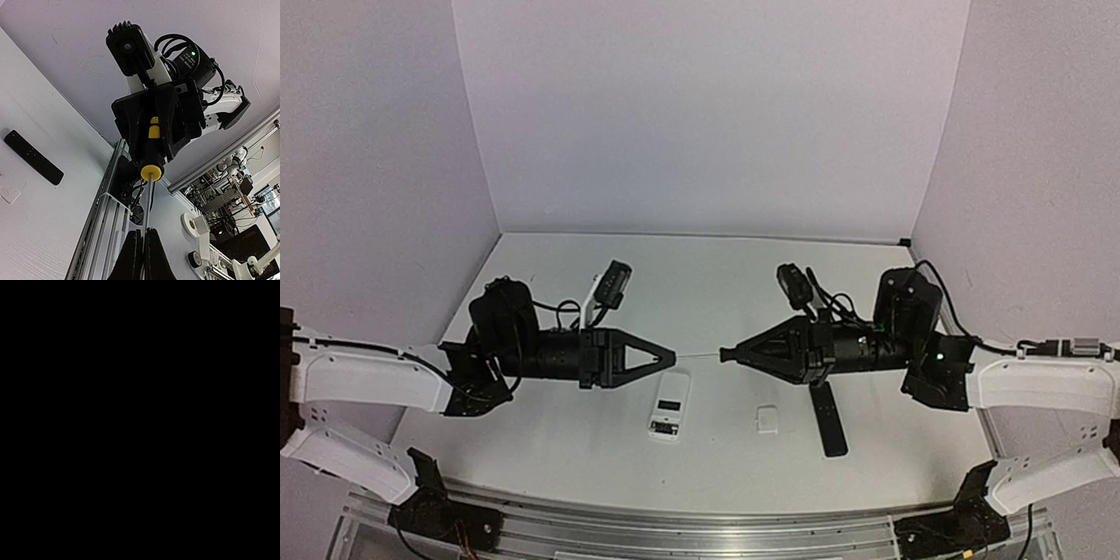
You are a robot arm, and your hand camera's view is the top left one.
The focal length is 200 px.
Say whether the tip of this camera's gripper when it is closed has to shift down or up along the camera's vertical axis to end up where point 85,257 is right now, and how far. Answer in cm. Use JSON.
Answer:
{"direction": "down", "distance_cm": 17.0}

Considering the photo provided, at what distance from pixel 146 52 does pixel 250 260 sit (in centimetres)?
101.7

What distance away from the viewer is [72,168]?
47.4 centimetres

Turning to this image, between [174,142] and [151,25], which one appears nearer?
[174,142]

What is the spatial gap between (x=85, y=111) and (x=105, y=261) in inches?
20.17

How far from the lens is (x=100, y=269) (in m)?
0.320

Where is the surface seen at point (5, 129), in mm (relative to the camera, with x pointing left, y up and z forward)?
(289, 21, 361)

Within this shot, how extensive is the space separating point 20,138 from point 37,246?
8.79 inches

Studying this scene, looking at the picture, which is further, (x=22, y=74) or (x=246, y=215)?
(x=246, y=215)

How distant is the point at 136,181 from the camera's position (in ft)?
1.920

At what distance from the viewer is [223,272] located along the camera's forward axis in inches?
25.37

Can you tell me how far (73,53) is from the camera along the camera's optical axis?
627mm

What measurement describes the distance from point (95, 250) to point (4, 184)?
21.4 cm

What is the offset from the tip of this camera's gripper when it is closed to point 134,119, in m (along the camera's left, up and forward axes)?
(0.005, 0.070, 0.086)

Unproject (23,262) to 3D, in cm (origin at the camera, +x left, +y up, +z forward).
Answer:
(17.9, -18.9, 22.9)

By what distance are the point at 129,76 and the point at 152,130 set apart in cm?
8.1

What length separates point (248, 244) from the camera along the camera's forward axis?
4.399 ft

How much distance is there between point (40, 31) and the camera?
592mm

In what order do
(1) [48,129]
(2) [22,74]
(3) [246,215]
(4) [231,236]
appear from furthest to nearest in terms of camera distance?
1. (3) [246,215]
2. (4) [231,236]
3. (2) [22,74]
4. (1) [48,129]

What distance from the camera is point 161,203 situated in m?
0.703

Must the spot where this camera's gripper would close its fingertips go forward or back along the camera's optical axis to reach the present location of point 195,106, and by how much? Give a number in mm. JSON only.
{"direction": "forward", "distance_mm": 125}

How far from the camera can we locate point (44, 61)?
63.9 centimetres

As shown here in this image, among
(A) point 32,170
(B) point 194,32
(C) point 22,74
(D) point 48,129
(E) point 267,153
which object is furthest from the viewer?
(E) point 267,153

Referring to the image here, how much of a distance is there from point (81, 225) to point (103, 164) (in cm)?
24.1

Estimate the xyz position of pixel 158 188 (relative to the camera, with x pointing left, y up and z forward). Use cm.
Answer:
(-7.2, -19.0, 76.8)

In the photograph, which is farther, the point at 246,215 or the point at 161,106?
the point at 246,215

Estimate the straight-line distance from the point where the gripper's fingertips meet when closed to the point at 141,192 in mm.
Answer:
522
